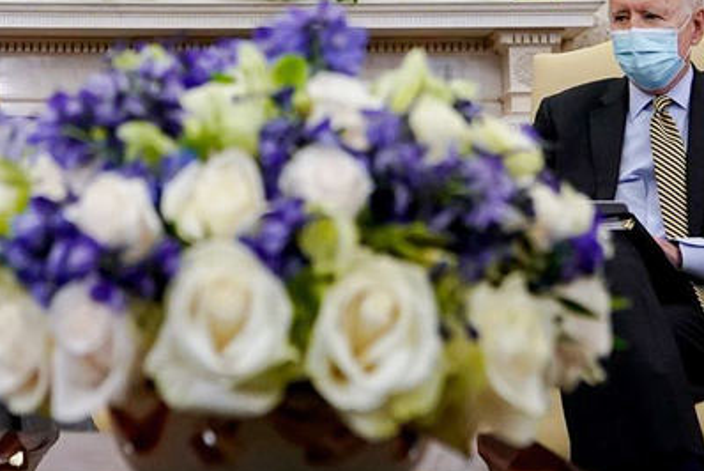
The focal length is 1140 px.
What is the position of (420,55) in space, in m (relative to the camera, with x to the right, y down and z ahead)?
(0.06, -0.16, 1.05)

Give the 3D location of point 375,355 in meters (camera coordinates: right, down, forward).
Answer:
(0.02, 0.09, 0.87)

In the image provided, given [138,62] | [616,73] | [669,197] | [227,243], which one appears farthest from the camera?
[616,73]

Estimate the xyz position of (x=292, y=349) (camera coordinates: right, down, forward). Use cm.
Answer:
(-5, 9, 89)

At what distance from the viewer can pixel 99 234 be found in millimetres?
879

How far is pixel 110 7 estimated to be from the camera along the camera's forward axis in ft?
13.4

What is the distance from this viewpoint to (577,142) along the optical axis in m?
2.79

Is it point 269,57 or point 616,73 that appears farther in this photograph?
point 616,73

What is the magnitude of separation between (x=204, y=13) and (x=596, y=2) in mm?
1438

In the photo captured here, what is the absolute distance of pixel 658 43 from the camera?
2773mm

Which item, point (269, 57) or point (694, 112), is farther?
point (694, 112)

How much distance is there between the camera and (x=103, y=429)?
1.20 metres

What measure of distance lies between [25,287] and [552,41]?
143 inches

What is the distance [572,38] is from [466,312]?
3713 mm

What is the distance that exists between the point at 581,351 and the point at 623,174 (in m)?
1.77

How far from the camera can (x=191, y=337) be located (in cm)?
85

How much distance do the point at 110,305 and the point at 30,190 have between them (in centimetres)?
17

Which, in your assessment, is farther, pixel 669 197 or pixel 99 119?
pixel 669 197

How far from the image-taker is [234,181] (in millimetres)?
899

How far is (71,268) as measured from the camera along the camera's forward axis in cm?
88

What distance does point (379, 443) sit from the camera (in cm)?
101

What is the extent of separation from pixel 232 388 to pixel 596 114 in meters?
2.09

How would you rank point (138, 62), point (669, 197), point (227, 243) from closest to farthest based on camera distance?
point (227, 243) < point (138, 62) < point (669, 197)
